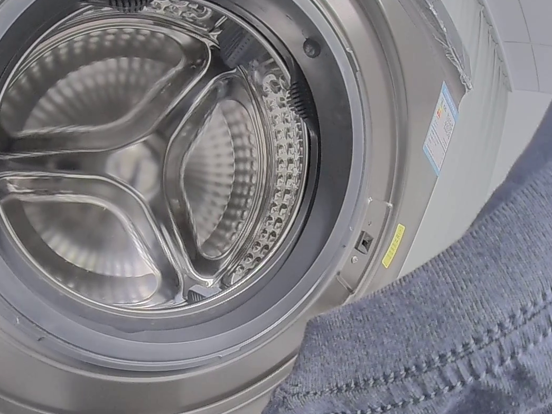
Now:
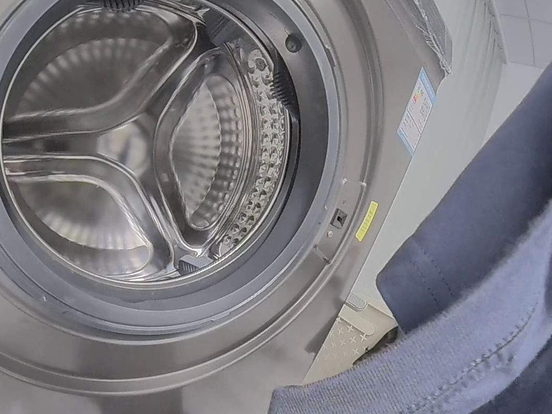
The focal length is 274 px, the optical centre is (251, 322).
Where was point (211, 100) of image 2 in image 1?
[224, 126]
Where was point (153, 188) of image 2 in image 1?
[164, 214]
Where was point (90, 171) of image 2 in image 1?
[98, 192]
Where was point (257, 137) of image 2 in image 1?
[272, 163]
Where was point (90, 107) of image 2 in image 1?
[100, 125]
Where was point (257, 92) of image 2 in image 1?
[272, 116]
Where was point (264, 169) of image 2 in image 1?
[279, 196]
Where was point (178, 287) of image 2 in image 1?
[183, 316]
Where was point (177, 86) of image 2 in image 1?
[189, 108]
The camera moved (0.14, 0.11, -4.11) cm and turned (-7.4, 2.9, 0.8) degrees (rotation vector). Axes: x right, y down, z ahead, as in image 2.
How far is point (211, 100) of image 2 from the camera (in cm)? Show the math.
Match in image 1: (224, 126)
Lens distortion: too large to triangulate
Estimated depth: about 41.6 cm
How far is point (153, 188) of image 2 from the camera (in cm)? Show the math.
Match in image 1: (164, 214)
Lens distortion: too large to triangulate
Estimated depth: about 44.0 cm
